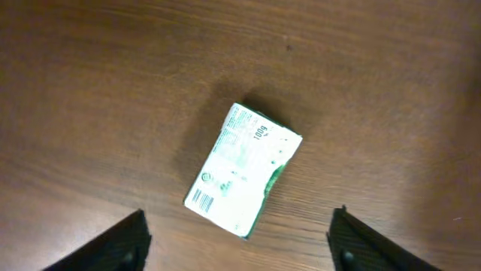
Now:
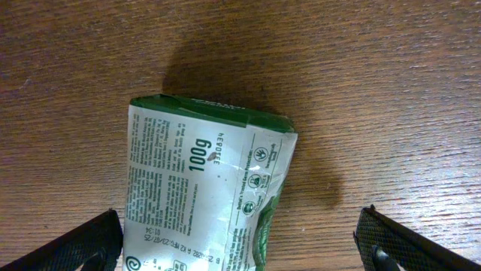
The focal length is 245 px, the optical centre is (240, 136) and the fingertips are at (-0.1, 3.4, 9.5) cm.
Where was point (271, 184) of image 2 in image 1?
[285, 156]
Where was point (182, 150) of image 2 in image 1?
[253, 128]
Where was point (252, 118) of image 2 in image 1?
[286, 126]
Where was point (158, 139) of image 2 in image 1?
[245, 120]
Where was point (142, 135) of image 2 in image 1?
[237, 117]
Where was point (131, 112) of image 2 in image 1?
[235, 106]
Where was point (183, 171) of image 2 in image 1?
[250, 137]
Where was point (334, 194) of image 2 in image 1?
[308, 182]
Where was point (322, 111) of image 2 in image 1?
[313, 136]
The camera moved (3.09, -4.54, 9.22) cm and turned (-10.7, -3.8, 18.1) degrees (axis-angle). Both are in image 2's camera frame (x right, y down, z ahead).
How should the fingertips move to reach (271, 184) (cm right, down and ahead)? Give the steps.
Same point in image 1: (285, 156)
Lens distortion: small
With the camera's turn undone = (285, 156) rotated by (10.7, 3.8, -18.1) degrees = (299, 93)
Disparity in y = 93 - 184 = -91 px
Pixels from centre = 93 - 136 = -43 px
Depth = (focal length * move down - pixels from centre * move ahead) / disparity = (245 * (-4.54) - (-43) * 9.22) / (-91) = (-1112.3 - (-396.46)) / (-91) = -715.84 / (-91) = 7.9 cm
Right of the camera = (x - centre x) * depth / focal length = (271 - 240) * 7.9 / 245 = 1.0 cm
Down from the camera = (y - centre y) * depth / focal length = (184 - 136) * 7.9 / 245 = 1.5 cm
From the fingertips = (right, down, depth) - fingertips = (1.0, 1.5, 7.9) - (-0.1, 3.4, 9.5) = (1.1, -1.9, -1.6) cm
Would the fingertips close on that exact spot? no
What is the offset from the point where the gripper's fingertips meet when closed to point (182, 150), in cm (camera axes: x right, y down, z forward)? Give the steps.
Same point in image 1: (253, 128)
Lens distortion: small
With the camera's turn undone = (253, 128) rotated by (10.7, 3.8, -18.1) degrees = (259, 76)
Disparity in x = 259 - 182 = 77 px
Pixels from centre = 259 - 240 = 19 px
Depth = (focal length * move right - pixels from centre * move ahead) / disparity = (245 * 3.09 - 19 * 9.22) / 77 = (757.05 - 175.18) / 77 = 581.87 / 77 = 7.6 cm
Right of the camera = (x - centre x) * depth / focal length = (182 - 240) * 7.6 / 245 = -1.8 cm
Down from the camera = (y - centre y) * depth / focal length = (150 - 136) * 7.6 / 245 = 0.4 cm
From the fingertips = (right, down, depth) - fingertips = (-1.8, 0.4, 7.6) - (-0.1, 3.4, 9.5) = (-1.7, -3.0, -1.9) cm
Would the fingertips close on that exact spot? no
